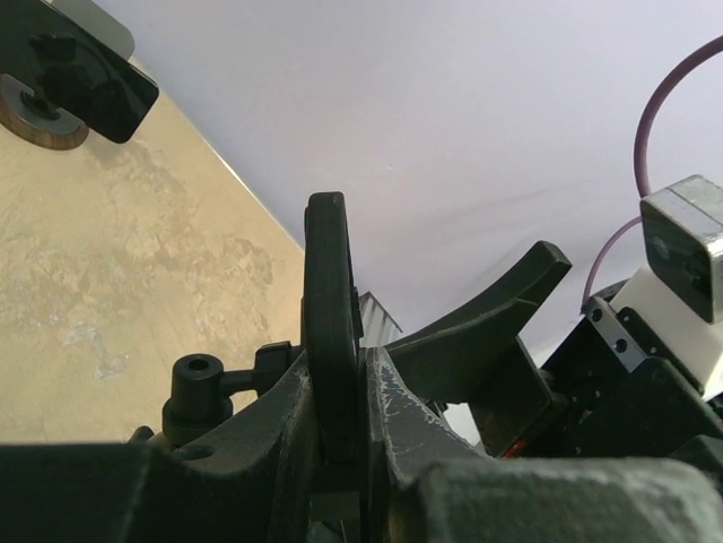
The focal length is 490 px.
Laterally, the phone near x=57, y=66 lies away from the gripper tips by 10.4 in left.
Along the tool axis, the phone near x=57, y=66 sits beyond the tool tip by 13.0 in.
